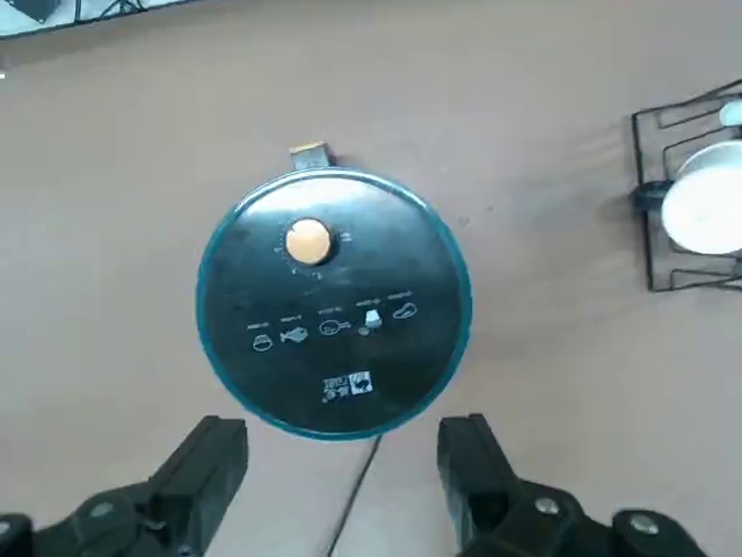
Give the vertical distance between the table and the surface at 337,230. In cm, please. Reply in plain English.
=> Its height is 26.1 cm.
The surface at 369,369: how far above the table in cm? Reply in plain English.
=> It's 26.1 cm up.
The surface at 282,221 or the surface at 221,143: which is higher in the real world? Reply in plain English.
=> It's the surface at 282,221.
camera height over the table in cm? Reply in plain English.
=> The camera is at 59.1 cm.
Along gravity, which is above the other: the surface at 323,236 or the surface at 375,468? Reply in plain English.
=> The surface at 323,236 is higher.
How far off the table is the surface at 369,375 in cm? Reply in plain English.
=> It's 26.1 cm up.
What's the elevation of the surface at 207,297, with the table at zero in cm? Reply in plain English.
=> It's 26.1 cm up.
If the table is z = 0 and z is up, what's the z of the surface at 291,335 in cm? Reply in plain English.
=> Its height is 26.1 cm.
